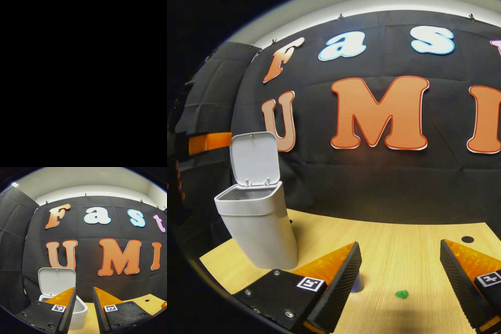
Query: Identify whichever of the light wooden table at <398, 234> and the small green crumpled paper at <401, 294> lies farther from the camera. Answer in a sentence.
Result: Given the light wooden table at <398, 234> and the small green crumpled paper at <401, 294>, the farther one from the lens is the light wooden table.
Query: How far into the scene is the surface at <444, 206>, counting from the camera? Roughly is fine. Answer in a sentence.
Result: The surface at <444, 206> lies at roughly 490mm from the camera.
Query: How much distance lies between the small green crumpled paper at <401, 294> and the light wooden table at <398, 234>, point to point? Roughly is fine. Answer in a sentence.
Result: The segment joining the small green crumpled paper at <401, 294> and the light wooden table at <398, 234> has a length of 311mm.
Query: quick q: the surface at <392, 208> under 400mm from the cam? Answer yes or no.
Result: no
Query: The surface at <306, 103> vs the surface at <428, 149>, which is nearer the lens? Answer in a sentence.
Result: Of the two, the surface at <306, 103> and the surface at <428, 149>, the one nearest the camera is the surface at <428, 149>.
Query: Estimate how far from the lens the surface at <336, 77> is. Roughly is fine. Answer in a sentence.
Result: The z-distance from the camera to the surface at <336, 77> is 556mm.
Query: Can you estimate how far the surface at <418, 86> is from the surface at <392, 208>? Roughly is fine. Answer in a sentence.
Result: The estimated distance from the surface at <418, 86> to the surface at <392, 208> is 539mm.
